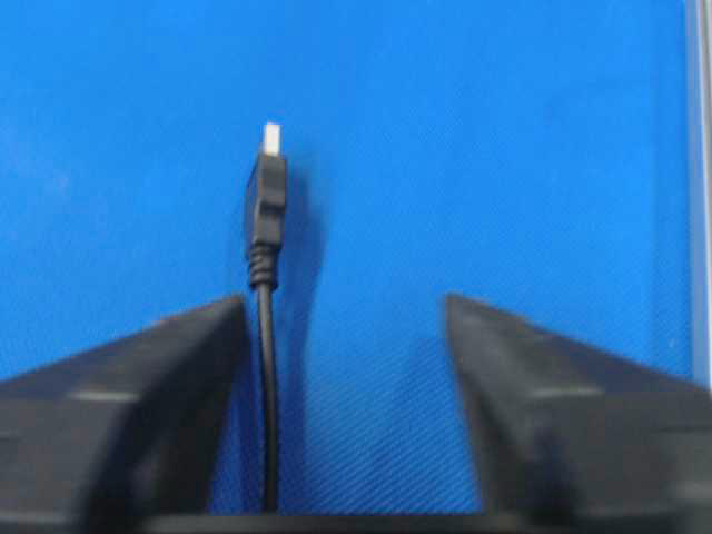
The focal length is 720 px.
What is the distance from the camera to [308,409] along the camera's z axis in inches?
6.48

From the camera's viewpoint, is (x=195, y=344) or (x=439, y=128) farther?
(x=439, y=128)

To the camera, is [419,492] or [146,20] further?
[146,20]

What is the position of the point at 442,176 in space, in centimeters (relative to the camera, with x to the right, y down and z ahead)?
(2.5, -2.8, 20.1)

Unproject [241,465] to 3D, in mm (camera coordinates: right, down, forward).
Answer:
(-24, 41, 159)

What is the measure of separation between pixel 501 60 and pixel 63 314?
148 millimetres

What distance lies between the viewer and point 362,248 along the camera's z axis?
18.7 cm

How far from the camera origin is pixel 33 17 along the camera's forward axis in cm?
22.6

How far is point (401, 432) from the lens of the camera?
0.16 meters

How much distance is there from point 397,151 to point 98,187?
0.08m

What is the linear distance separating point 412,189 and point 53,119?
0.338 ft

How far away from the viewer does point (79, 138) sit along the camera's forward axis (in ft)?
0.66

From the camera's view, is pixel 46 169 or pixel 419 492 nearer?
pixel 419 492

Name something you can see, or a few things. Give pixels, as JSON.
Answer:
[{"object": "wire", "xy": [265, 367]}]

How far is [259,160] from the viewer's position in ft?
0.61

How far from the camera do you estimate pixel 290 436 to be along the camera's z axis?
16.1 centimetres

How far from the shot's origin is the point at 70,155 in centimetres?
19.8

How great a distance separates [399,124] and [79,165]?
9.0 cm
